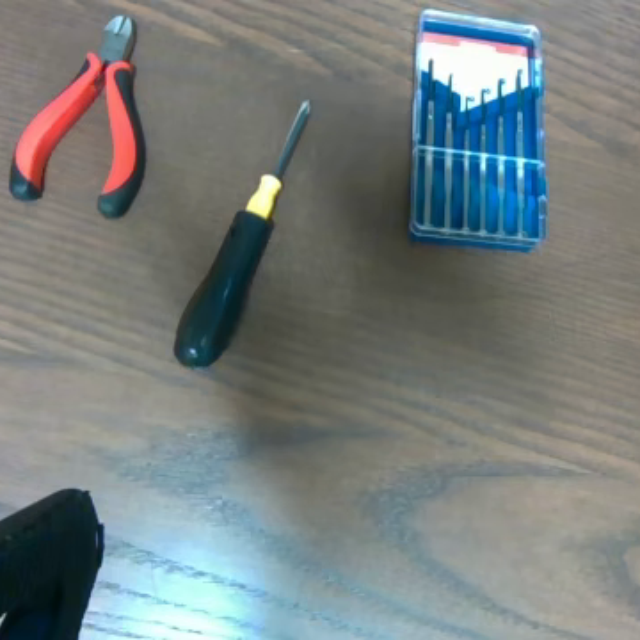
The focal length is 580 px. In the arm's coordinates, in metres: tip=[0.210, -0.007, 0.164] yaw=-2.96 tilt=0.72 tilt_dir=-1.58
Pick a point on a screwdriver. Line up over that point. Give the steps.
Screwdriver: at (210, 319)
Spot straight below the gripper: (316, 488)
Offset right in the image ≈ -0.051 m
Offset up in the image ≈ 0.073 m
Image right, in the arm's axes = (cos(yaw), sin(yaw)) = (cos(-2.96), sin(-2.96)) = (-0.984, -0.181)
Image up, in the arm's axes = (-sin(yaw), cos(yaw)) = (0.181, -0.984)
Move = offset right · image right + offset up · image up = -0.051 · (-0.984, -0.181) + 0.073 · (0.181, -0.984) = (0.063, -0.063) m
New position = tip + move = (0.210, -0.007) + (0.063, -0.063) = (0.273, -0.070) m
Distance to move = √(0.063² + (-0.063)²) = 0.089 m
Lined up before the move (within 0.02 m)? 0.089 ≥ 0.02, so no
